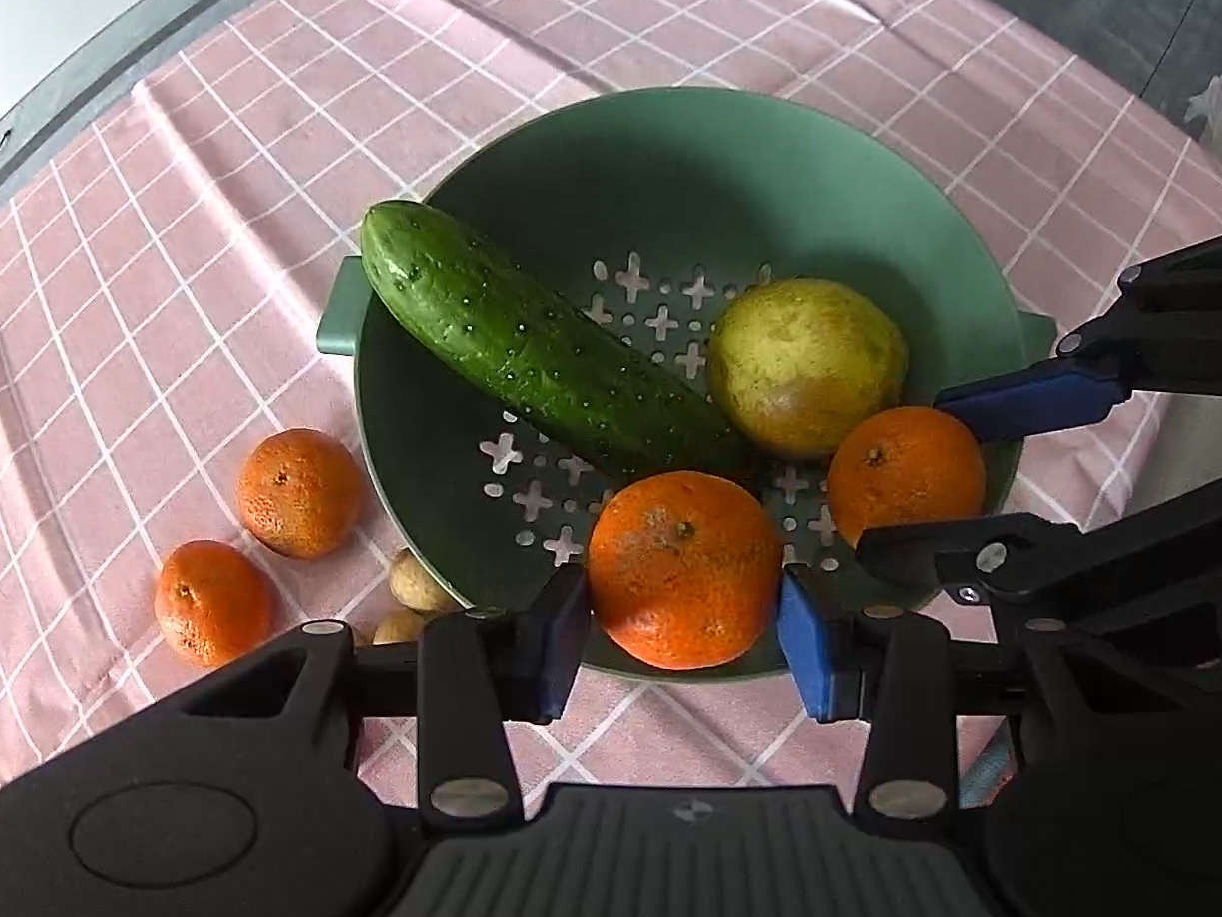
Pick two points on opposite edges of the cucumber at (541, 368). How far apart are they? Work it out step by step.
Actual size ≈ 3.4 cm
Opposite edges: (512, 409), (582, 312)
Size in pixels = √((582 − 512)² + (409 − 312)²) = 120 px
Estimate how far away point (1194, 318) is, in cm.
13.8
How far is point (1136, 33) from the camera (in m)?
1.117
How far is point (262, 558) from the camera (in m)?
0.244
